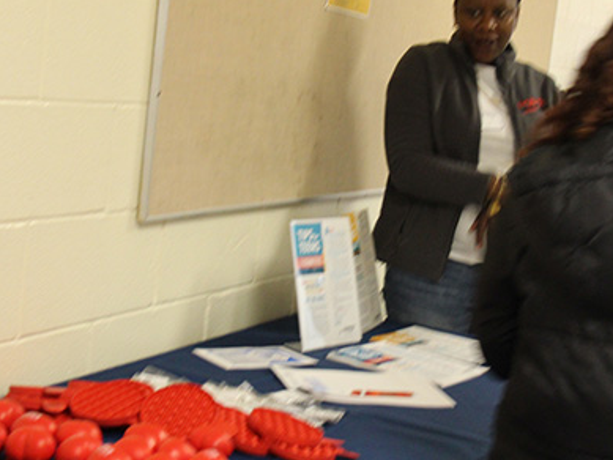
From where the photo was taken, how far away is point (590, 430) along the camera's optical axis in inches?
49.7

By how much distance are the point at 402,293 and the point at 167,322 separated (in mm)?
699

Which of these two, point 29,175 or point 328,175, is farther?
point 328,175

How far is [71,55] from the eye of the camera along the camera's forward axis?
1.86m

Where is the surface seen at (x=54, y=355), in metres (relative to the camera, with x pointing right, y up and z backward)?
(-0.47, -0.24, -1.95)

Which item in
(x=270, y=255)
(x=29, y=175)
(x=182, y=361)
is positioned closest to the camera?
(x=29, y=175)

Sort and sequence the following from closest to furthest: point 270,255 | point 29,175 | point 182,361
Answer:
point 29,175 < point 182,361 < point 270,255

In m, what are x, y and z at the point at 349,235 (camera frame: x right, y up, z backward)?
(0.10, -0.01, -2.47)

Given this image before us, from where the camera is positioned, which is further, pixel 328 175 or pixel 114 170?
pixel 328 175

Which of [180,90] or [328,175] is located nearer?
[180,90]

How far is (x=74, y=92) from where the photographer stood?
188cm

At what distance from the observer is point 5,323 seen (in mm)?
1829

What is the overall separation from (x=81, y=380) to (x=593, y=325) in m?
1.04

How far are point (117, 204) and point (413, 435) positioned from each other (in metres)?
0.74

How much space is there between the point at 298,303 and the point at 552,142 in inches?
40.7

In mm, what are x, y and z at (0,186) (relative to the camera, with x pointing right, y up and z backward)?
(-520, 74, -1765)

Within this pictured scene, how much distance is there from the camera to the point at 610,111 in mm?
1286

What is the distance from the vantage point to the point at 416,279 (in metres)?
2.63

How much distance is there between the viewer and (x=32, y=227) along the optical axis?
1.85m

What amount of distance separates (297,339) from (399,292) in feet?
1.18

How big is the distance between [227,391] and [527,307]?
73 centimetres

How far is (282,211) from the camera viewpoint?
2608mm

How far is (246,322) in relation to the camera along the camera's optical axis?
2525 millimetres
